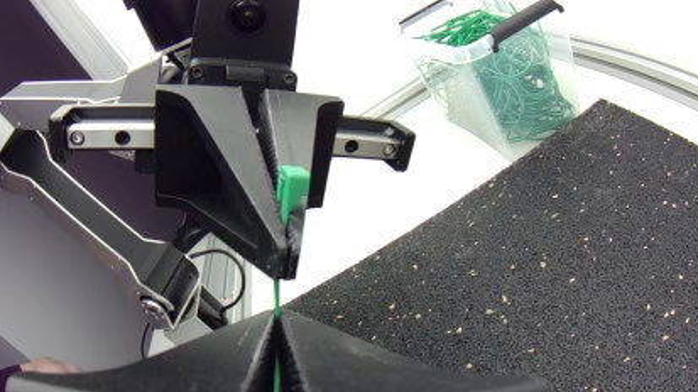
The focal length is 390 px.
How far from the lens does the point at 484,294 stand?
1.117 ft

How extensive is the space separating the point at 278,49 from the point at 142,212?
2509 mm

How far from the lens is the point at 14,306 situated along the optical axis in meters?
0.958

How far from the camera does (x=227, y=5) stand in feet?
0.488

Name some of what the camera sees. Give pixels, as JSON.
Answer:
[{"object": "transparent bin", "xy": [502, 58]}]

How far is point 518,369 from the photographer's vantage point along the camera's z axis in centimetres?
26.6

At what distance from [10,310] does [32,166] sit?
115.5cm

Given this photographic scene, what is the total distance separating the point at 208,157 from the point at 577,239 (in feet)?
1.110

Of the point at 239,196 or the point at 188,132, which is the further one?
the point at 188,132

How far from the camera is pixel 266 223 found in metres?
0.092

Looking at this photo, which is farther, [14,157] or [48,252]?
[48,252]

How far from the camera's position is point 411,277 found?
408 millimetres

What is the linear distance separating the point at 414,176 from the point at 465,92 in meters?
0.160

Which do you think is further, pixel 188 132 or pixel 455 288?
pixel 455 288

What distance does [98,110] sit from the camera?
0.135 m

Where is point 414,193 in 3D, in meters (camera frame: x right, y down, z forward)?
(0.095, -0.004, 0.545)

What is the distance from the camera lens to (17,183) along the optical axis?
298mm

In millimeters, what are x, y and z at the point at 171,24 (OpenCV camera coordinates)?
(-100, -104, 193)
